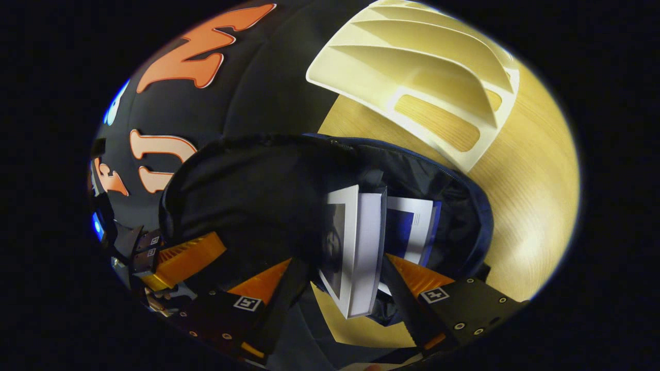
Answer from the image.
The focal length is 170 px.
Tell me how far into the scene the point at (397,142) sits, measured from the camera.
Roughly 10.6 in.
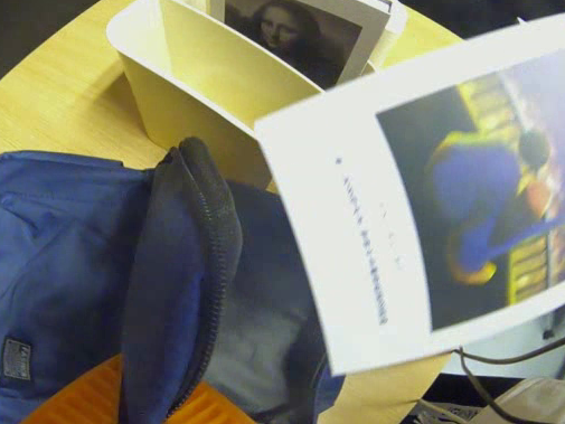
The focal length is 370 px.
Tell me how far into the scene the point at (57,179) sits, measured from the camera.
Roughly 10.5 in.
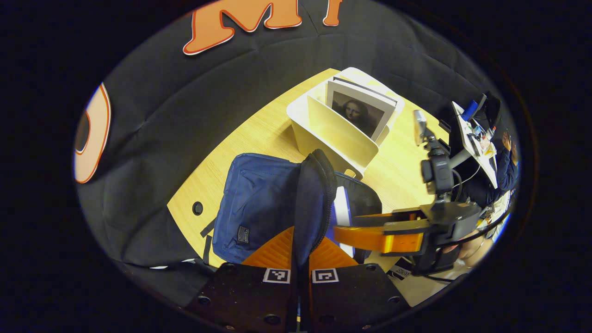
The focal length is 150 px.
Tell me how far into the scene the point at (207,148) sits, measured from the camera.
Roughly 18.4 in.
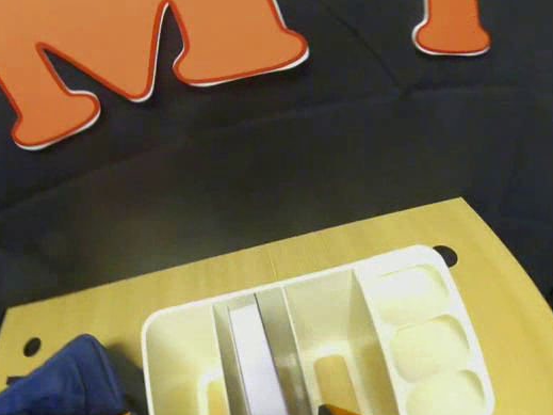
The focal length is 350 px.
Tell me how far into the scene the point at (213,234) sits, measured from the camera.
Roughly 22.1 in.
